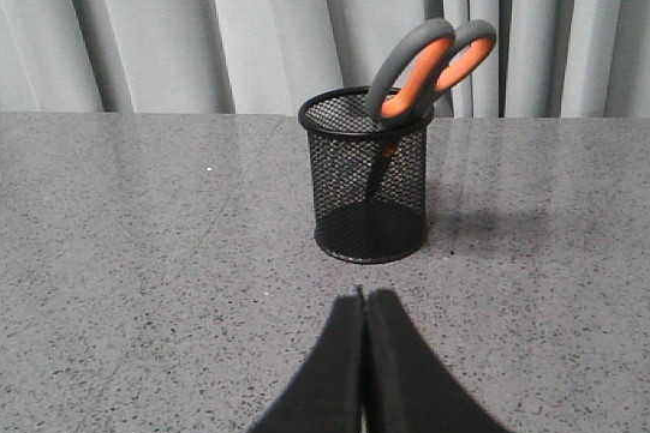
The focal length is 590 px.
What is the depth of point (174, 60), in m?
0.654
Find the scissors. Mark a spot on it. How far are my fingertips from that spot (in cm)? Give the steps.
Where the fingertips would meet: at (370, 337), depth ≈ 11.7 cm
Scissors: at (433, 41), depth ≈ 28.6 cm
Forward = object depth - fingertip depth = 28.6 - 11.7 = 16.9 cm
Right of the fingertips ≈ 3.1 cm
Down from the fingertips ≈ -9.9 cm
Total distance = √(forward² + right² + down²) = √(16.9² + 3.1² + (-9.9)²) = 19.8 cm
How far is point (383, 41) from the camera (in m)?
0.647
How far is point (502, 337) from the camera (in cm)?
32.7
